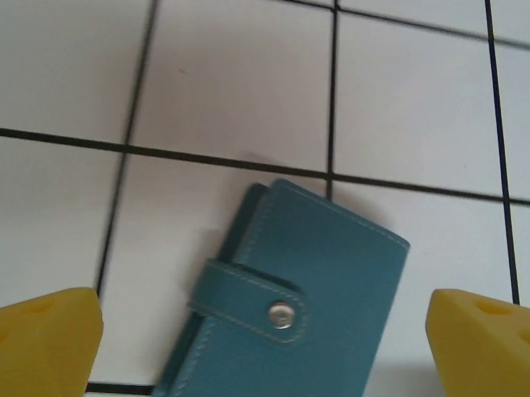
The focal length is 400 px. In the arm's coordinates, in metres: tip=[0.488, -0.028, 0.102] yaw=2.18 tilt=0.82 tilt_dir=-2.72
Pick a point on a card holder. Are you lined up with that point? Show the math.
Card holder: pixel (291, 305)
Where the gripper would land if lowered straight down: (230, 305)
Error right in the picture ≈ 0.023 m
Error up in the picture ≈ 0.000 m
Picture right, in the arm's axes = (cos(yaw), sin(yaw)) = (cos(2.18), sin(2.18)) = (-0.572, 0.820)
Picture up, in the arm's axes = (-sin(yaw), cos(yaw)) = (-0.820, -0.572)
Move = error right × picture right + error up × picture up = 0.023 × (-0.572, 0.820) + 0.000 × (-0.820, -0.572) = (-0.013, 0.019) m
Goal = tip + move = (0.488, -0.028) + (-0.013, 0.019) = (0.475, -0.009) m
Length of the move = √((-0.013)² + 0.019²) = 0.023 m
Lined up (within 0.02 m)? 0.023 ≥ 0.02, so no
